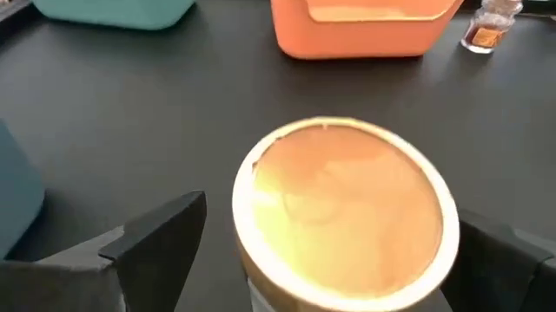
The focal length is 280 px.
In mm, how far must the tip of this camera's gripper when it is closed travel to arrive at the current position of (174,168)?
141

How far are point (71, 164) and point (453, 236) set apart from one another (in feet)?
0.825

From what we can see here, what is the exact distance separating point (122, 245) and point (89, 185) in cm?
17.2

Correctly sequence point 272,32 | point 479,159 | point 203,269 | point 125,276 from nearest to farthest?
point 125,276 → point 203,269 → point 479,159 → point 272,32

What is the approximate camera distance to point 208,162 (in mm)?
220

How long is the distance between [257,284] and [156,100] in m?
0.242

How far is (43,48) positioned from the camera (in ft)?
1.046

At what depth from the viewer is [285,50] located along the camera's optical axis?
0.308 m

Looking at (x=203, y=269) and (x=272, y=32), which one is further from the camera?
(x=272, y=32)

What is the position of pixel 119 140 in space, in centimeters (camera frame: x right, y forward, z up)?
(-13.3, 23.2, 1.5)

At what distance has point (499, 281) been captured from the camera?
2.61 inches

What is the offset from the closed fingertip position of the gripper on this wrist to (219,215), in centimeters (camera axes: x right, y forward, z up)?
(-5.1, 8.1, -1.9)

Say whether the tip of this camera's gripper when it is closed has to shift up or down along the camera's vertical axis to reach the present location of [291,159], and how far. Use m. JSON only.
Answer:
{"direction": "up", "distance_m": 0.019}

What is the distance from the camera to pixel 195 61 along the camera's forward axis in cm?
31.1

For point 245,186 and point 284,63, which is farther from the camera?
point 284,63

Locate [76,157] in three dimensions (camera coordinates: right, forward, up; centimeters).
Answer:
(-16.1, 22.0, 0.1)

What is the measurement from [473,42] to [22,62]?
510 millimetres

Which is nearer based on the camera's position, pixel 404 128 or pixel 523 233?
pixel 523 233

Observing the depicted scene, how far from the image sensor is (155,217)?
0.081m

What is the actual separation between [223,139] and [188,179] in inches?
1.82

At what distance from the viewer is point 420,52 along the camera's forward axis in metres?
0.311

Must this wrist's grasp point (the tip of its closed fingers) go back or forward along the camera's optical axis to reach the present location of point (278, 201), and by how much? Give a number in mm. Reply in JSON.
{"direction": "back", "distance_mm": 23}

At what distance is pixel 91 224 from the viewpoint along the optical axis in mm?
184

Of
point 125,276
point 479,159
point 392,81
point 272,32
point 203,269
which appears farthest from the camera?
point 272,32

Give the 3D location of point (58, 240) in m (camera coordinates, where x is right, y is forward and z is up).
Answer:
(-0.140, 0.176, -0.052)

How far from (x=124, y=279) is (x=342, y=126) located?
2.97 inches

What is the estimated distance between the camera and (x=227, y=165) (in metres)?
0.218
